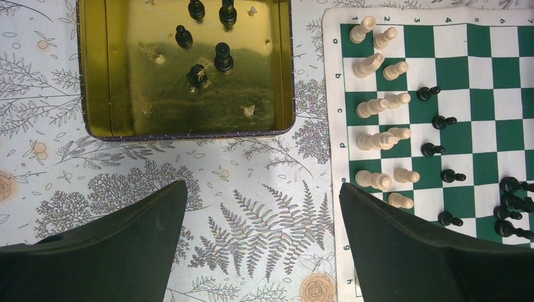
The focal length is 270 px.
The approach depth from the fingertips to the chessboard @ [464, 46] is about 211 millimeters.
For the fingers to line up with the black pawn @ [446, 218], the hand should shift 200 millimeters to the right.
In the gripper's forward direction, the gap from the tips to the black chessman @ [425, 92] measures 159 millimeters.
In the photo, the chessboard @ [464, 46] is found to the right of the gripper.
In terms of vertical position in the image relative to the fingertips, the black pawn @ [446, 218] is further down.
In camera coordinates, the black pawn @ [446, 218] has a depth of 299 millimeters.
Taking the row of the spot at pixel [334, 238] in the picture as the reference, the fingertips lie above it.
